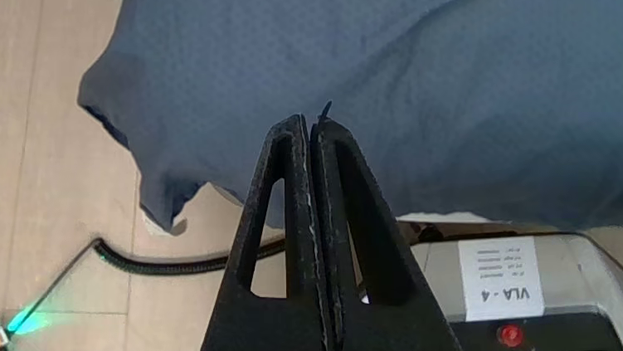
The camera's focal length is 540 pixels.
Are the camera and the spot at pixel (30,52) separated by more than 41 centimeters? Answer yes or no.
yes
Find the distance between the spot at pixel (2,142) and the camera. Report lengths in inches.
roughly 33 inches
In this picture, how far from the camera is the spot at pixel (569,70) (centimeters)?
roughly 37 centimeters
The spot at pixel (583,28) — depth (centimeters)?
roughly 36 centimeters
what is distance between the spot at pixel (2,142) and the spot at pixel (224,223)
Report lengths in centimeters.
roughly 39 centimeters
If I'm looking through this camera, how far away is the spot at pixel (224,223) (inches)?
roughly 36 inches
